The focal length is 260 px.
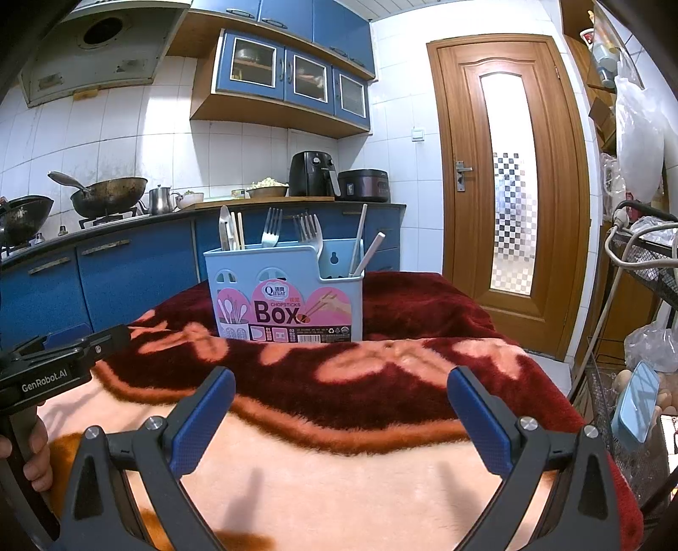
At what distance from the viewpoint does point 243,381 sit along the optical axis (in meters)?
0.214

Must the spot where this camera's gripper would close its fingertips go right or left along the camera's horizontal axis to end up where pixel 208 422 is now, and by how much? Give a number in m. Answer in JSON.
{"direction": "left", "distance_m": 0.051}

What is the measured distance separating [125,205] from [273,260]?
0.812m

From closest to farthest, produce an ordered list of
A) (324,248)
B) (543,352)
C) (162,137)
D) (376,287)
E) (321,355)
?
(321,355) < (324,248) < (376,287) < (162,137) < (543,352)

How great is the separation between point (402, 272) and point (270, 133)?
1.283 meters

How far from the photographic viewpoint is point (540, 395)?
0.524ft

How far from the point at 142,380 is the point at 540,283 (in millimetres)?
1573

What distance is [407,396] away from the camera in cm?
19.1

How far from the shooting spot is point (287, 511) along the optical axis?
99mm

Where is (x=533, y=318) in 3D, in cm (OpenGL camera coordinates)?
(108.4, -13.7, -115.5)

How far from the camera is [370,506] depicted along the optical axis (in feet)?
0.335

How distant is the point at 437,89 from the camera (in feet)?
3.692

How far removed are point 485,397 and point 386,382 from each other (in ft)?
0.446

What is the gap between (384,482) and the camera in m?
0.117

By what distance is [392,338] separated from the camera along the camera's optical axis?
1.065 ft

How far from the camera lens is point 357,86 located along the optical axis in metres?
1.311

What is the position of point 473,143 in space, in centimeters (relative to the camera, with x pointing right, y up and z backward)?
(74.6, 83.7, -112.8)

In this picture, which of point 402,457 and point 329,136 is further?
point 329,136

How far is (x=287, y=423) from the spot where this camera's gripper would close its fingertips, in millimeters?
77

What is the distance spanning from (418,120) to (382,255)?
2.936 feet

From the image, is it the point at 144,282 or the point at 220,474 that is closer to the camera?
the point at 220,474

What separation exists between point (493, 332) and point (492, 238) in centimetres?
119.8

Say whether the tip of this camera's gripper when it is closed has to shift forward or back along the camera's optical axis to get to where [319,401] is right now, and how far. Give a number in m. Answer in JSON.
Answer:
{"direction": "forward", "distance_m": 0.062}

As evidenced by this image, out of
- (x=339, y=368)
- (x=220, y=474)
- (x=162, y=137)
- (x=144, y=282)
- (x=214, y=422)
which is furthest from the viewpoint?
(x=162, y=137)

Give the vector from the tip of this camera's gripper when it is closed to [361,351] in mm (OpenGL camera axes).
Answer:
(21, -23, -134)

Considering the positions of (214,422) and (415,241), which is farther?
(415,241)

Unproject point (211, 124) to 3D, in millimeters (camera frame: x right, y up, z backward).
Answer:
(-666, 882, -1019)
